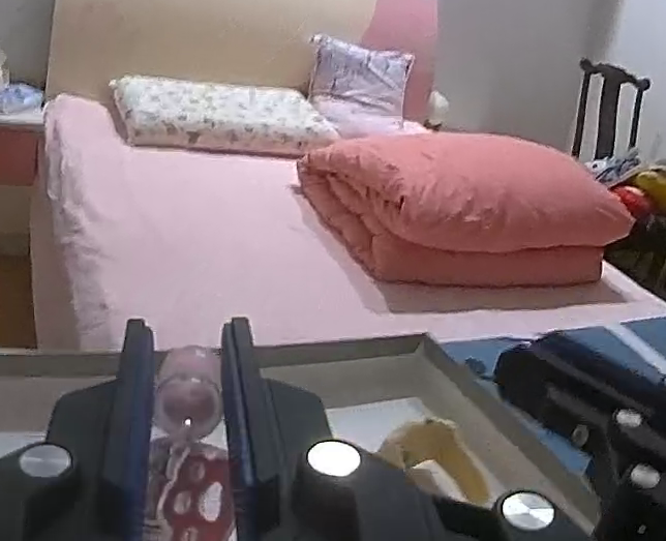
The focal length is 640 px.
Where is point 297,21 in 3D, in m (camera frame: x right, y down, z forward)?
(-0.106, -0.877, 2.134)

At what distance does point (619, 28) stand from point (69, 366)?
3.236 meters

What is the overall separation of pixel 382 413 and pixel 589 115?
2624 millimetres

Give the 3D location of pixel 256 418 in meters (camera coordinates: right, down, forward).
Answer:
(-0.011, 0.022, 0.093)

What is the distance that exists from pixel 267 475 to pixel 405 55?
8.077ft

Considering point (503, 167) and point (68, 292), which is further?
point (503, 167)

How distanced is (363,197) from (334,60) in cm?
94.2

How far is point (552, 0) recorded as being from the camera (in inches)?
107.70

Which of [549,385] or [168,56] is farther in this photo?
[168,56]

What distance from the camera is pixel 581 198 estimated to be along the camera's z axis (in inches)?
55.13

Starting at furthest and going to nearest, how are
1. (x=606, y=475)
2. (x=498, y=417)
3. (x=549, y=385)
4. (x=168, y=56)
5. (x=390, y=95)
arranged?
(x=390, y=95) > (x=168, y=56) > (x=498, y=417) > (x=549, y=385) > (x=606, y=475)

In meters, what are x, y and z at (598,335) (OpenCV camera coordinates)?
(0.250, 0.066, 0.558)

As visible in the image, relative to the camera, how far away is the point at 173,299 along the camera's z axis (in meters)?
1.038

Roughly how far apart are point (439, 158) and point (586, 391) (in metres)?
1.236

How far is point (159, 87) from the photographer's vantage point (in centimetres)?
188.3

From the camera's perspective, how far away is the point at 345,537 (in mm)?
75

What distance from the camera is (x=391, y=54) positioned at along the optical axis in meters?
2.338

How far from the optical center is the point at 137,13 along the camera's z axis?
73.88 inches

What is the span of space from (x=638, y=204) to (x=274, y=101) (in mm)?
1402

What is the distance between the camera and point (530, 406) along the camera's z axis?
173mm

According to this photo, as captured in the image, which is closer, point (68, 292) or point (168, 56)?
point (68, 292)

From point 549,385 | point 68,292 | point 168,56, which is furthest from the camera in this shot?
point 168,56

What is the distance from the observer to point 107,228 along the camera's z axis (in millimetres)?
1197
